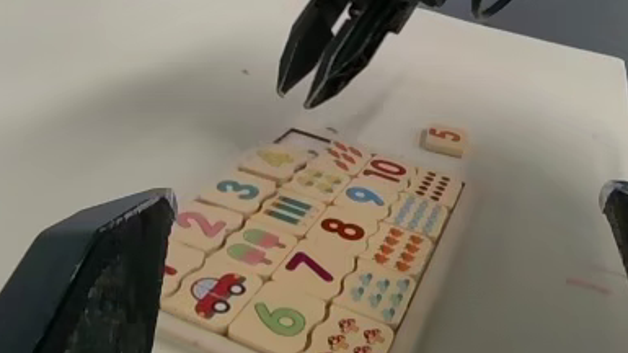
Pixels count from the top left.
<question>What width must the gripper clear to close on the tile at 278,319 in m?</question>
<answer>~0.026 m</answer>
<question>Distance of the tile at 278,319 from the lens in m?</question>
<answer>~0.245 m</answer>
